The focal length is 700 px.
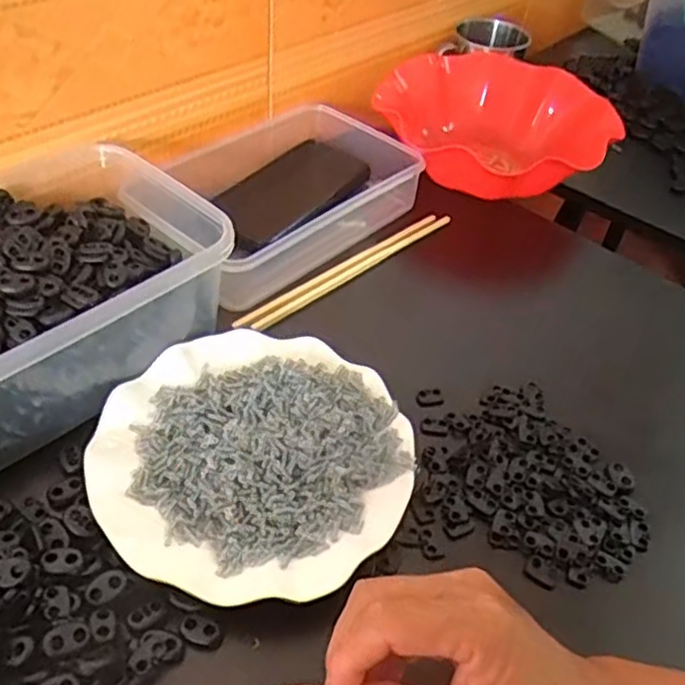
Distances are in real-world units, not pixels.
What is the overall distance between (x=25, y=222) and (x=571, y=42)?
0.781m

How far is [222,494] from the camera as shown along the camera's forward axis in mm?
382

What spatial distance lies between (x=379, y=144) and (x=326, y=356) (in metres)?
0.267

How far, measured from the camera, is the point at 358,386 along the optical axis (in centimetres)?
44.7

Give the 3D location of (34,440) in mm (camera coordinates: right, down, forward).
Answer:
(-180, 57, 408)

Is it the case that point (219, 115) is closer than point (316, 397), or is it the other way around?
point (316, 397)

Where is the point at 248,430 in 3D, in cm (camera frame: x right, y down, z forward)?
(-5.6, 5.2, 41.0)

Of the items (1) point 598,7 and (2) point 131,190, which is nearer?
(2) point 131,190

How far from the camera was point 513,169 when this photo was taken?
724mm

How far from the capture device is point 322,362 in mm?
466

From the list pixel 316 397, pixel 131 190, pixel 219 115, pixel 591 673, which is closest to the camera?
pixel 591 673

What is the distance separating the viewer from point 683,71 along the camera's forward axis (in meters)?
0.787

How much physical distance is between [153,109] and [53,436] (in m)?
0.276

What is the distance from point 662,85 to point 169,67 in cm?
57.3

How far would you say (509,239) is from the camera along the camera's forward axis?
63.3 cm

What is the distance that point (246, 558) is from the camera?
366mm

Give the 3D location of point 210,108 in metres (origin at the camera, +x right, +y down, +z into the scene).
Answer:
(-0.112, -0.200, 0.594)

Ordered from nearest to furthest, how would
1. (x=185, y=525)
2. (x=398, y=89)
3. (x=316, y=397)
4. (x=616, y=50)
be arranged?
(x=185, y=525)
(x=316, y=397)
(x=398, y=89)
(x=616, y=50)

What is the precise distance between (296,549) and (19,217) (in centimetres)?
29.6

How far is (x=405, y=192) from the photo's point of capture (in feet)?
2.112

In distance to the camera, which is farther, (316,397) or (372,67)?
(372,67)

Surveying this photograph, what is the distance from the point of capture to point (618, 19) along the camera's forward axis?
1040mm

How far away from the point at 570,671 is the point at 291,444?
0.601 feet
